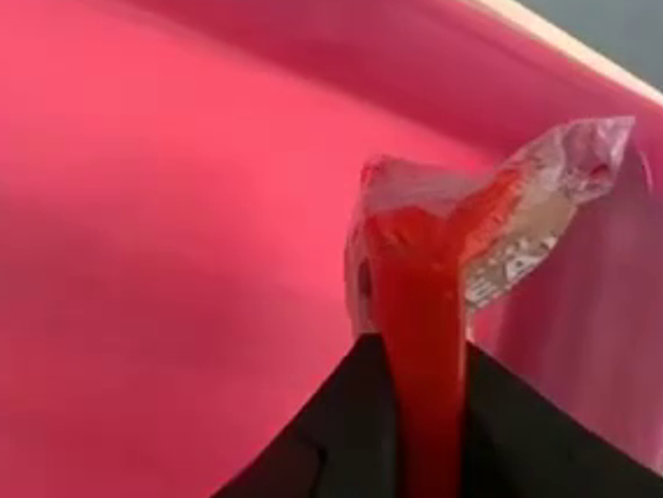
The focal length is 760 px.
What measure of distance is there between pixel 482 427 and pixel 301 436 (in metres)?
0.019

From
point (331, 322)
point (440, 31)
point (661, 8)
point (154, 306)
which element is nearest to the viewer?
point (440, 31)

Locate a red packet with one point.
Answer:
(410, 427)

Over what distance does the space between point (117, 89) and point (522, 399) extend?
0.134 metres

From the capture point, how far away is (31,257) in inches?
6.85

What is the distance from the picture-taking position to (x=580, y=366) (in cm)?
24.1

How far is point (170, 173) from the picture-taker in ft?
0.624

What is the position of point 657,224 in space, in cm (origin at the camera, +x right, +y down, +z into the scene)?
(10.0, -0.8, 23.0)

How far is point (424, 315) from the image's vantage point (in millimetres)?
84

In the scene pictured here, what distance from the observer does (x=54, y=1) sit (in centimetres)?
17.3

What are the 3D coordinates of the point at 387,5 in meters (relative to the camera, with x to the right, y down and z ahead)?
(0.012, -0.053, 0.163)

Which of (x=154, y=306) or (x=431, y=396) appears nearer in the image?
(x=431, y=396)

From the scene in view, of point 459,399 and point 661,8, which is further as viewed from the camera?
point 661,8

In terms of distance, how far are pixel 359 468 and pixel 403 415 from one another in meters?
0.017

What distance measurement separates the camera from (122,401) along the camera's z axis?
0.187m

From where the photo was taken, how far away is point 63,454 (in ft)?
0.591

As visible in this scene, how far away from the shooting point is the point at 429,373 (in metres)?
0.084

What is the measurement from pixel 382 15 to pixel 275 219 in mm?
65
